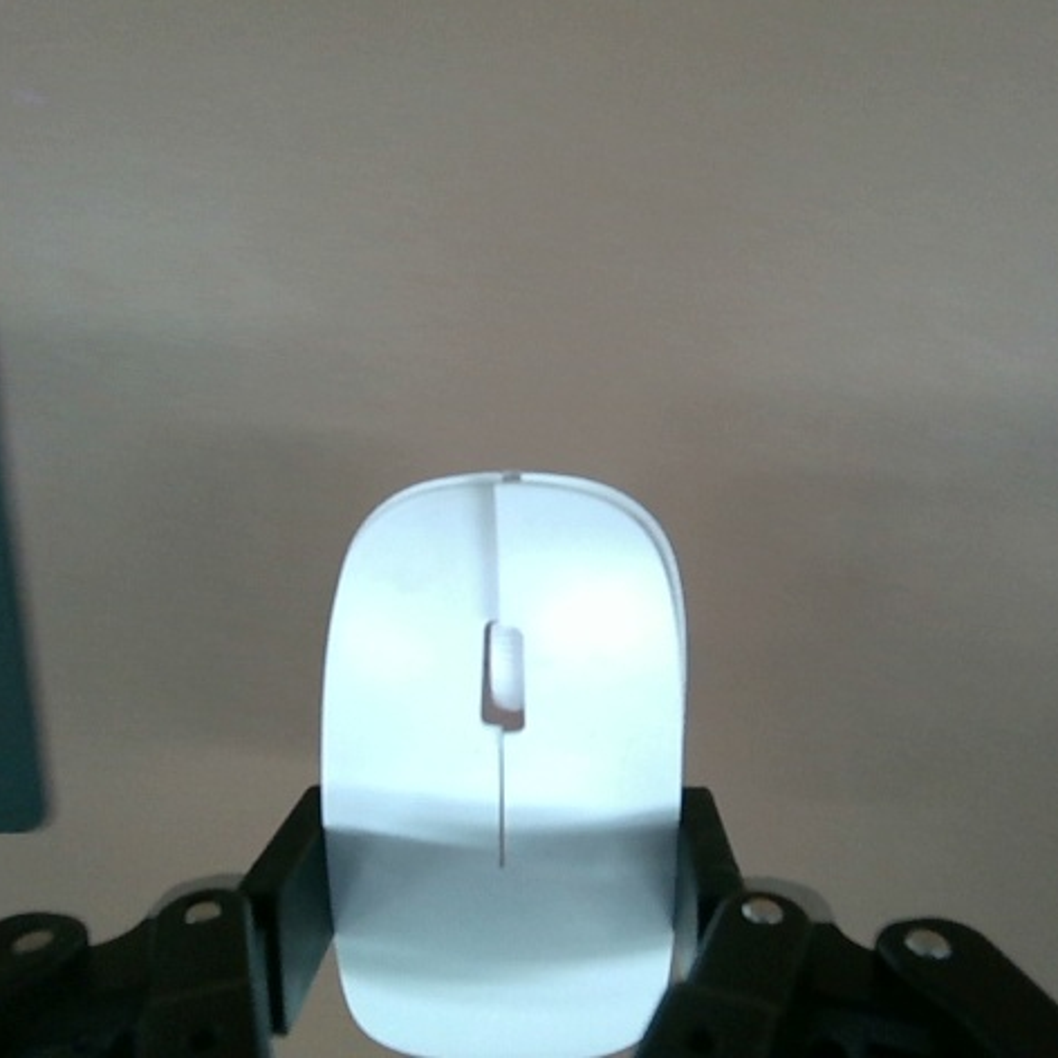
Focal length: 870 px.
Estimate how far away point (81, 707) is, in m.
0.315
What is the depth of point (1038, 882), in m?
0.316
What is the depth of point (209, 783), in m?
0.319
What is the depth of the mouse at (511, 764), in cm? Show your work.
Physical size ≈ 5.8 cm
Edges: (321, 764), (680, 764)
Size in the image = 680 - 321 = 359 px
Distance = focal length * physical size / size in the image = 870 * 5.8 / 359 = 14.1 cm
